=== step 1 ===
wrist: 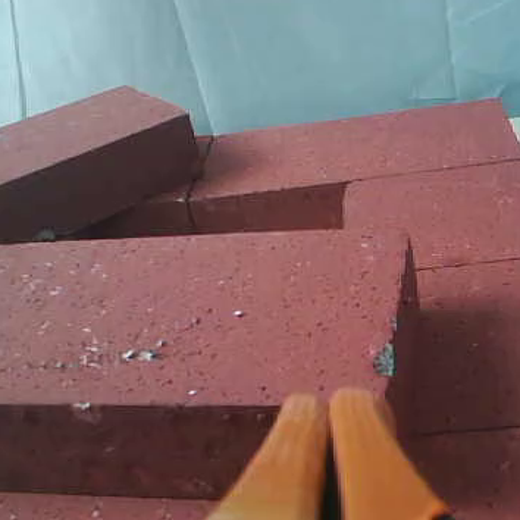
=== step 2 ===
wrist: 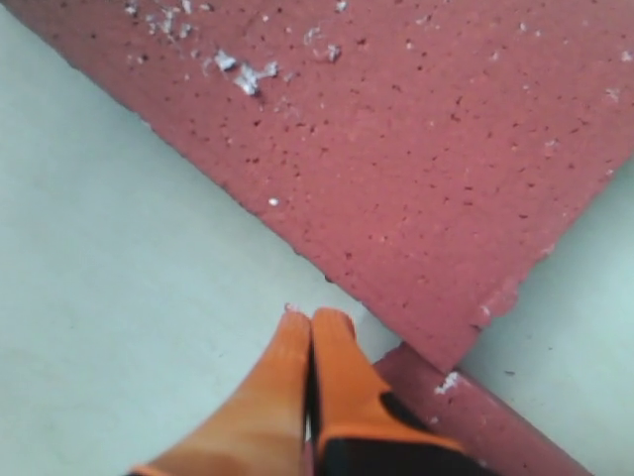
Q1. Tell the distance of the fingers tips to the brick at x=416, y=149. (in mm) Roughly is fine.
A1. 61 millimetres

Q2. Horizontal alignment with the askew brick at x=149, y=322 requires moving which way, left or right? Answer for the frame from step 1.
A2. left

